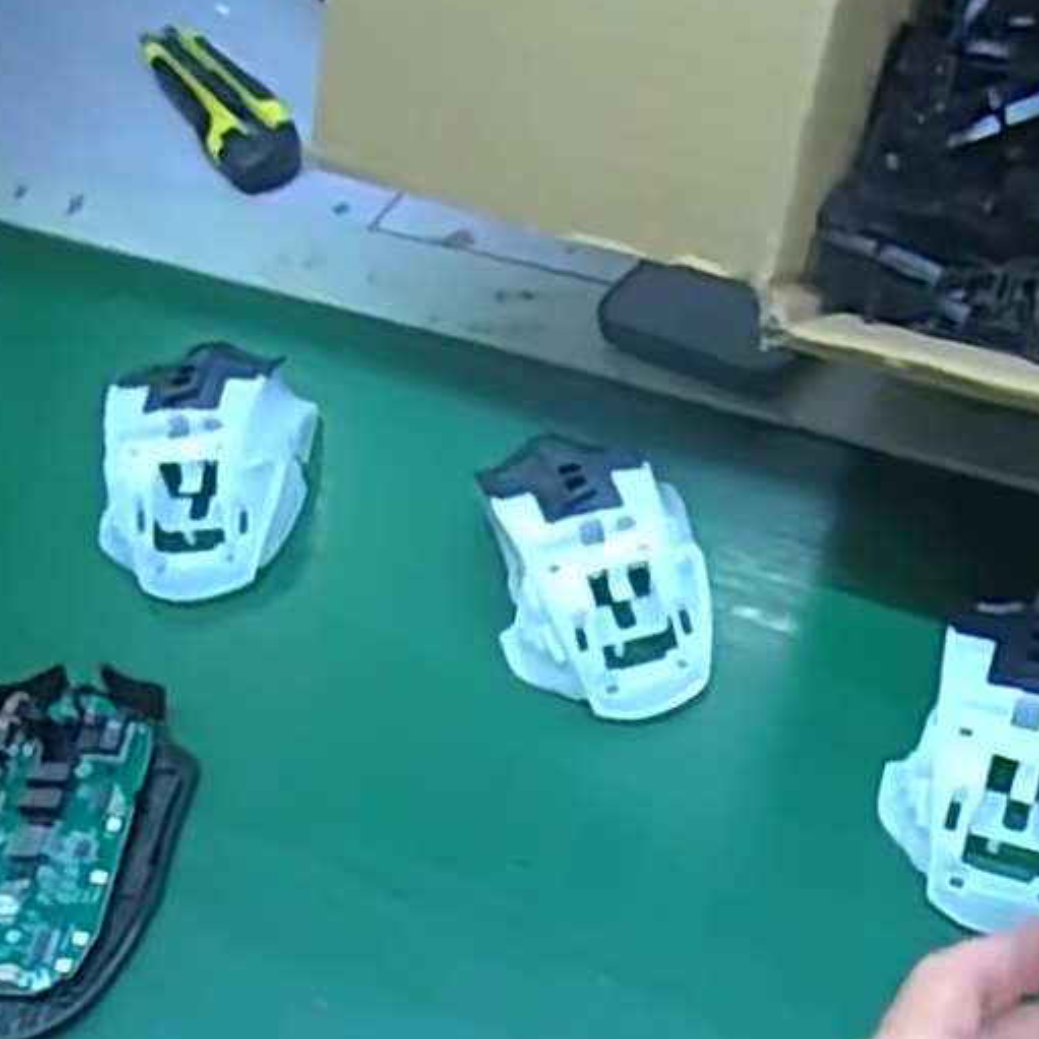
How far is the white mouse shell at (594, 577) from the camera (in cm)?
44.7
